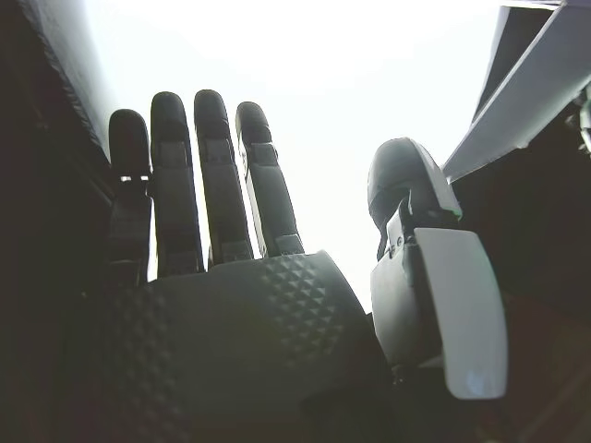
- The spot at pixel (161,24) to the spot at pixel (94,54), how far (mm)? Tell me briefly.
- Straight line: 61 millimeters.
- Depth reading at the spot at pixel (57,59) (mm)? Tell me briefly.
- Estimated at 213 millimeters.
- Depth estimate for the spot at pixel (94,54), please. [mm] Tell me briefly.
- Depth: 235 millimeters.
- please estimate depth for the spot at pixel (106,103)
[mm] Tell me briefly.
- Maybe 257 millimeters.
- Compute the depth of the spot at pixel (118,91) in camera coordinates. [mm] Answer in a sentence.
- The depth is 264 millimeters.
